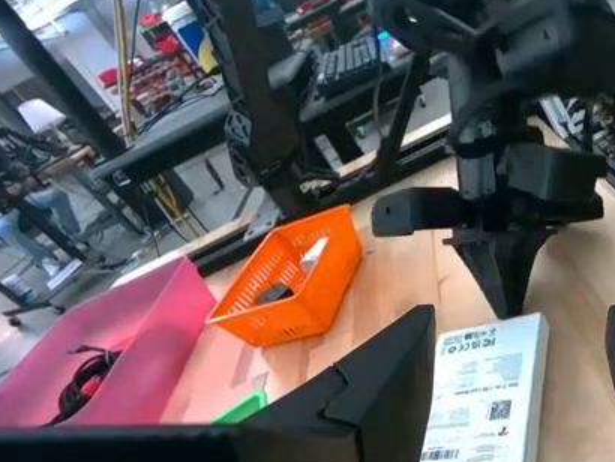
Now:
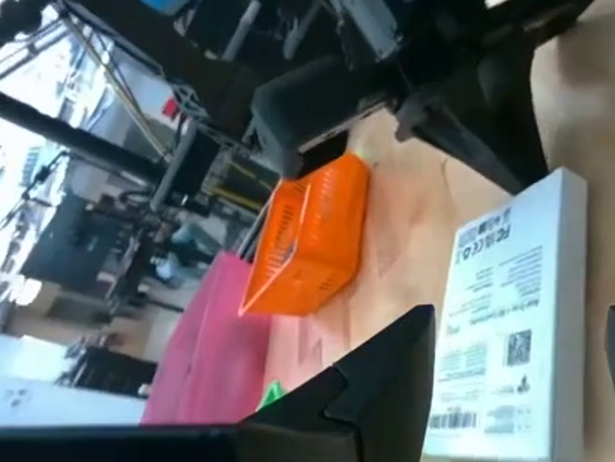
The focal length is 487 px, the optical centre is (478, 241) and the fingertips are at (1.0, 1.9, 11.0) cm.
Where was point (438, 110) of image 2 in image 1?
[488, 245]
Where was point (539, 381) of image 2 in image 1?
[517, 429]
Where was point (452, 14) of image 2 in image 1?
[526, 201]
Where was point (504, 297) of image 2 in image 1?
[488, 380]
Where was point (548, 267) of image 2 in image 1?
[527, 365]
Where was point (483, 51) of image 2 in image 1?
[525, 226]
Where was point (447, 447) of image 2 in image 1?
out of view
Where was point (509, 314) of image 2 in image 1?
[492, 390]
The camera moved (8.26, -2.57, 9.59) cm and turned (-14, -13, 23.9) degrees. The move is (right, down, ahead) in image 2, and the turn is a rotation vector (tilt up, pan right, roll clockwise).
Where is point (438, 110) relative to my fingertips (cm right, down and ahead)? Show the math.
In image 1: (488, 245)
Lens distortion: small
Corrected for the turn = (488, 245) rotated by (14, 13, -23.9) degrees = (575, 97)
Parallax in x = 575 - 438 = 137 px
Pixels from centre = 575 - 478 = 97 px
Depth = (focal length × move right - pixels from centre × move ahead) / parallax = (487 × 8.26 - 97 × 9.59) / 137 = (4022.62 - 930.23) / 137 = 3092.39 / 137 = 22.6 cm
Right of the camera = (x - centre x) × depth / focal length = (438 - 478) × 22.6 / 487 = -1.9 cm
Down from the camera = (y - centre y) × depth / focal length = (110 - 241) × 22.6 / 487 = -6.1 cm
Offset = (right, down, depth) - fingertips = (-1.9, -6.1, 22.6) - (1.0, 1.9, 11.0) = (-2.9, -8.0, 11.6) cm
Is that point where the fingertips would close? no
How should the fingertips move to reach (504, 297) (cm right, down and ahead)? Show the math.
In image 1: (488, 380)
Lens distortion: small
Corrected for the turn = (488, 380) rotated by (14, 13, -23.9) degrees = (628, 224)
Parallax in x = 628 - 504 = 124 px
Pixels from centre = 628 - 478 = 150 px
Depth = (focal length × move right - pixels from centre × move ahead) / parallax = (487 × 8.26 - 150 × 9.59) / 124 = (4022.62 - 1438.5) / 124 = 2584.12 / 124 = 20.8 cm
Right of the camera = (x - centre x) × depth / focal length = (504 - 478) × 20.8 / 487 = 1.1 cm
Down from the camera = (y - centre y) × depth / focal length = (297 - 241) × 20.8 / 487 = 2.4 cm
Offset = (right, down, depth) - fingertips = (1.1, 2.4, 20.8) - (1.0, 1.9, 11.0) = (0.1, 0.5, 9.8) cm
Is that point where the fingertips would close? no
